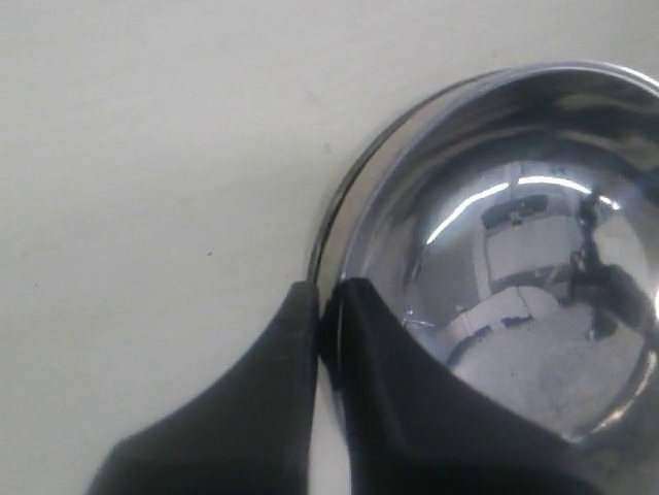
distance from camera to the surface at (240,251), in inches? 8 inches
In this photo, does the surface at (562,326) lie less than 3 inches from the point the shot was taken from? No
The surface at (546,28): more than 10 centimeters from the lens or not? Yes
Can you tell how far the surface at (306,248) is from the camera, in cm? 21 centimeters
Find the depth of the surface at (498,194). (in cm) 18 centimeters
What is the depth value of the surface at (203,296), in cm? 21 centimeters
